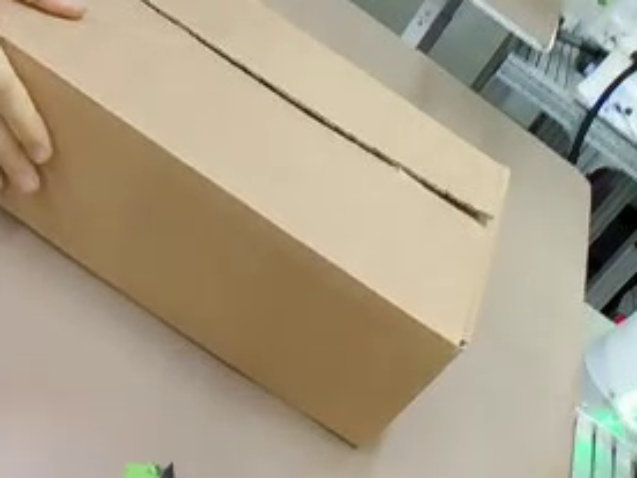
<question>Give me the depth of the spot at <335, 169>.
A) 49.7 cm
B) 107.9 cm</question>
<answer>A) 49.7 cm</answer>
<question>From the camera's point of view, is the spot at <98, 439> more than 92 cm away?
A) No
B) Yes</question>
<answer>A) No</answer>
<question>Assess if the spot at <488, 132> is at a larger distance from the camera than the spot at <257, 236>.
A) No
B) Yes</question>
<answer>B) Yes</answer>
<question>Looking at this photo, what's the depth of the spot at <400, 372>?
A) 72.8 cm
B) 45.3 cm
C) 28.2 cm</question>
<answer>B) 45.3 cm</answer>
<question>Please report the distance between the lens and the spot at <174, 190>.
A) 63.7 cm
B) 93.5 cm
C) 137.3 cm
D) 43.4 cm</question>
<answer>D) 43.4 cm</answer>
